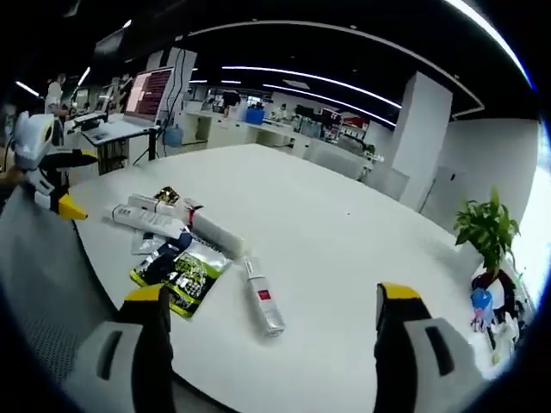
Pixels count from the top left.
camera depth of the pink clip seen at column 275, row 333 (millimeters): not in this picture
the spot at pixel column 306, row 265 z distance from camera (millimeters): 320
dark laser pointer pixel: dark laser pointer not visible
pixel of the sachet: column 182, row 274
